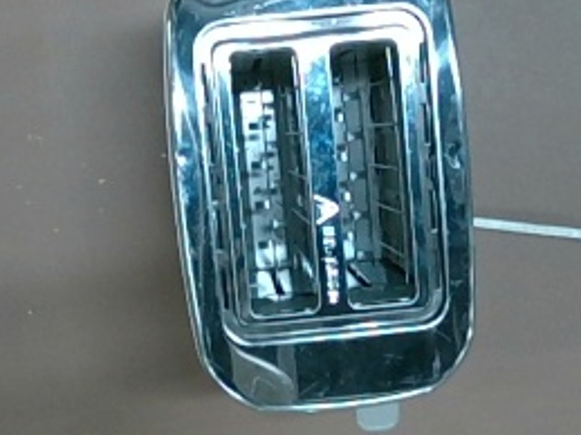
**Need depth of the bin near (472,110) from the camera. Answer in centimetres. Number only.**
not in the image

**How far off is the toaster near (321,202) from the spot at (211,238) (centimetres)? Number only.**
6.0

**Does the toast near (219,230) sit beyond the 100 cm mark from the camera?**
not in the image

